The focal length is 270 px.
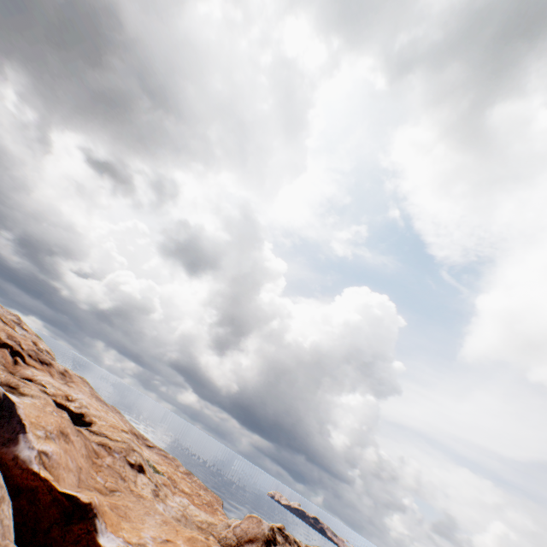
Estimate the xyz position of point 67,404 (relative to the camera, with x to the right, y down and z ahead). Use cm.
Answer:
(-2540, 1614, 3366)

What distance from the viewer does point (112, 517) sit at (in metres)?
20.3

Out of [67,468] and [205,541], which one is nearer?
[67,468]

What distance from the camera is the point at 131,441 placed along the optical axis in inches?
1375

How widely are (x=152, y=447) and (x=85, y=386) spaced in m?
17.4

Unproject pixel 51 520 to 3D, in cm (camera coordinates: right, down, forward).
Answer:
(-1507, 1681, 1858)

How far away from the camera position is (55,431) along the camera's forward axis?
2344 centimetres

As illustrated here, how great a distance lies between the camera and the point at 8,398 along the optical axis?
71.8ft

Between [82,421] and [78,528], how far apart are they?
60.6 feet

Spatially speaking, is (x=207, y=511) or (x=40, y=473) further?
(x=207, y=511)

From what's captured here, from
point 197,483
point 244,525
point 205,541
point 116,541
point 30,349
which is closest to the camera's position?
point 116,541

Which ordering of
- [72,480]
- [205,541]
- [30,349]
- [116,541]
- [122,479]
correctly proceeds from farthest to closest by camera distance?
1. [30,349]
2. [122,479]
3. [205,541]
4. [72,480]
5. [116,541]

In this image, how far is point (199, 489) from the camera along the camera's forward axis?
4969 centimetres

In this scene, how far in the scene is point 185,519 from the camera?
103 feet

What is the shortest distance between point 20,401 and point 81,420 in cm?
1340

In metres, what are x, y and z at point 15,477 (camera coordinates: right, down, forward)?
(-17.61, 13.93, 18.69)

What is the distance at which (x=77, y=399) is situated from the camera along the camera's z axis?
121 feet

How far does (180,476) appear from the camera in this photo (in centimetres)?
4950

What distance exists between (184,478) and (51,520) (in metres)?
37.3

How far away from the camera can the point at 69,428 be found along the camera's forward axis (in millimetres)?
25484

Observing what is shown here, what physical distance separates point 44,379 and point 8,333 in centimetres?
861

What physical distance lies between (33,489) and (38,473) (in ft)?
3.02

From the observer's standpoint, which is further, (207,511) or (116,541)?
(207,511)
